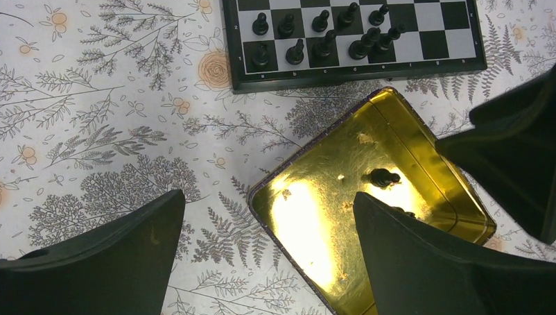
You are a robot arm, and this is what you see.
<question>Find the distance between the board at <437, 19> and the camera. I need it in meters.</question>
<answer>0.326 m.</answer>
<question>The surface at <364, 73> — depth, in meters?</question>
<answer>0.307 m.</answer>
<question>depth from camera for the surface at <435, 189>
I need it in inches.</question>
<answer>12.3 in.</answer>
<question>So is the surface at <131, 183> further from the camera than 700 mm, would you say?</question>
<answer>No.</answer>
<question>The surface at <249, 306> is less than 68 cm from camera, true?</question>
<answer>Yes.</answer>
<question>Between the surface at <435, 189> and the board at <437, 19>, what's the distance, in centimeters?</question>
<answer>18.5 cm.</answer>
